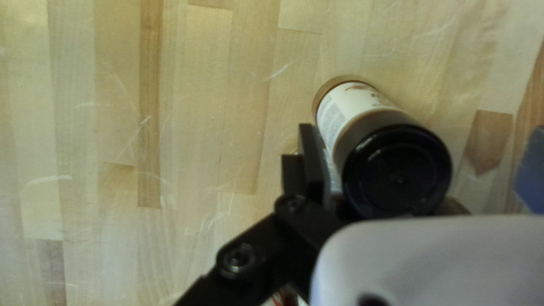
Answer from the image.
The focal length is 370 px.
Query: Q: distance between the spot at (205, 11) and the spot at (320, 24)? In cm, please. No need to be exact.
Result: roughly 7 centimeters
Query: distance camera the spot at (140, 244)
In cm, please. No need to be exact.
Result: 29 centimeters.
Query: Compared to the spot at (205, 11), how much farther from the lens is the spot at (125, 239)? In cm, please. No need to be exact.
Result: My estimate is 6 centimeters.
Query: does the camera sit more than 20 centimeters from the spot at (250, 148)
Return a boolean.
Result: True
